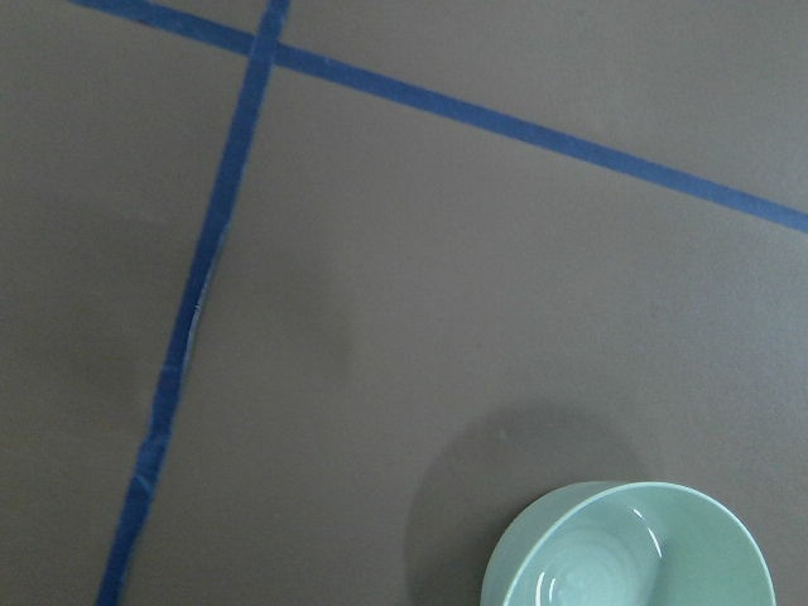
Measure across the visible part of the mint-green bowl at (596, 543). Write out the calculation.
True span ≈ 10.2 cm
Edges: (499, 544), (755, 544)
Span in the image = 755 - 499 = 256 px
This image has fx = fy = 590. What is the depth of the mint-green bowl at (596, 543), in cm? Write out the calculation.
Depth = focal length × true span / span in the image = 590 × 10.2 / 256 = 23.5 cm
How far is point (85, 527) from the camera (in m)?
0.213
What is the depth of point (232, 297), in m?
0.223
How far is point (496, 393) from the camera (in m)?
0.244
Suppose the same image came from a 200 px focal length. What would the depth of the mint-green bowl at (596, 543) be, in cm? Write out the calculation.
Depth = focal length × true span / span in the image = 200 × 10.2 / 256 = 8.0 cm
